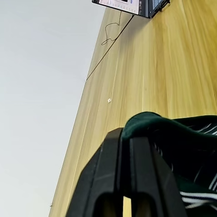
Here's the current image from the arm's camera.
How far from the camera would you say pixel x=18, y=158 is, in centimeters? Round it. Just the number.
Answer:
68
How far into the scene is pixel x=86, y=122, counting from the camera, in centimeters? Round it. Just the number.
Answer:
68
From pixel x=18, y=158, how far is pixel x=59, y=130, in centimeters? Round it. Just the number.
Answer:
22
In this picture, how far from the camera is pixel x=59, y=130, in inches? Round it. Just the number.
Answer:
32
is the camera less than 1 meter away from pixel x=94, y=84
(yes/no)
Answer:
yes
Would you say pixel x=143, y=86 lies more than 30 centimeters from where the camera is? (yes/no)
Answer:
yes
